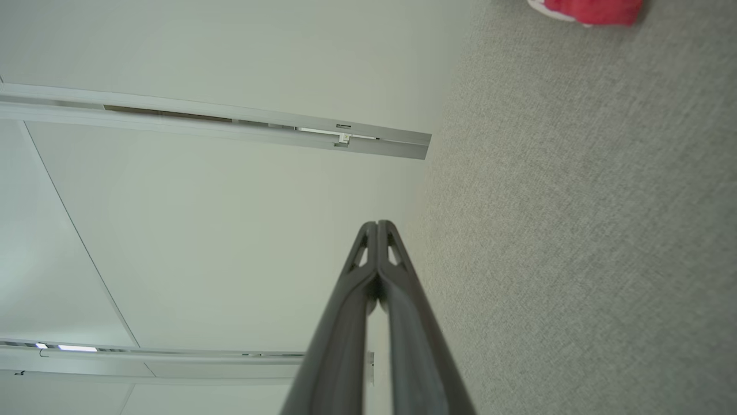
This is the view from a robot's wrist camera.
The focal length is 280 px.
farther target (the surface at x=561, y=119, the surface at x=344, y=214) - the surface at x=344, y=214
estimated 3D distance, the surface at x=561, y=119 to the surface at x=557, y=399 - 16.4 centimeters
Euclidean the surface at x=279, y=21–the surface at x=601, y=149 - 63.1 centimeters
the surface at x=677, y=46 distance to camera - 11.1 centimeters
